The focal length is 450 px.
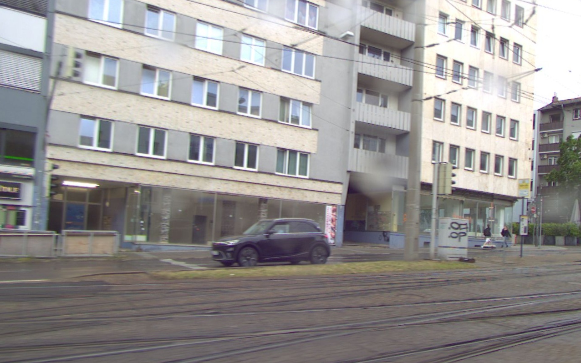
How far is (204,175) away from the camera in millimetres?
22634

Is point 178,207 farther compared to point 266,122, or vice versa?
point 178,207

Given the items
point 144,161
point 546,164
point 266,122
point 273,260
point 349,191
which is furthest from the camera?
point 546,164

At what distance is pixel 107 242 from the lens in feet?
58.1

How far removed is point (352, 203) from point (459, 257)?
18015 millimetres

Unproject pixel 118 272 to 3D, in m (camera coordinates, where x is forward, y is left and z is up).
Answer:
(10.52, 4.05, -2.07)

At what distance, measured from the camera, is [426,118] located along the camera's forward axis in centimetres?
2929

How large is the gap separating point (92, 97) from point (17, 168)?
4224mm

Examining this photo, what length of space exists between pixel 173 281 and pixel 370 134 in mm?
19669

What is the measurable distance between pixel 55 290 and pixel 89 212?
2405 cm

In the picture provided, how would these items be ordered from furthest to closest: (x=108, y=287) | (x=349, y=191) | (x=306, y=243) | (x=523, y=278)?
(x=349, y=191)
(x=306, y=243)
(x=523, y=278)
(x=108, y=287)

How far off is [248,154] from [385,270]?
13679 mm

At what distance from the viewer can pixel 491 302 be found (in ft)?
24.4

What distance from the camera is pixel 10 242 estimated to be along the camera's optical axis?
16.1 metres

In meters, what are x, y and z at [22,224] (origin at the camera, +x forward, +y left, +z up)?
(16.27, 9.63, -1.52)

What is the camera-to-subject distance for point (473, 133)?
3128 centimetres

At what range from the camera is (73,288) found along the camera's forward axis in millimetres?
8348

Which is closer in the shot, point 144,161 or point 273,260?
point 273,260

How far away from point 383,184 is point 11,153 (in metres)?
20.2

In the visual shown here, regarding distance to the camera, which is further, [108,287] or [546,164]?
[546,164]

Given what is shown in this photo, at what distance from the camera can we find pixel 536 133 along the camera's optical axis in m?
59.8

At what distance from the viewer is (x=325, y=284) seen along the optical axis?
30.3 feet

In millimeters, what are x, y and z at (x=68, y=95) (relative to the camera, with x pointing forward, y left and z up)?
(19867, 9593, 3528)
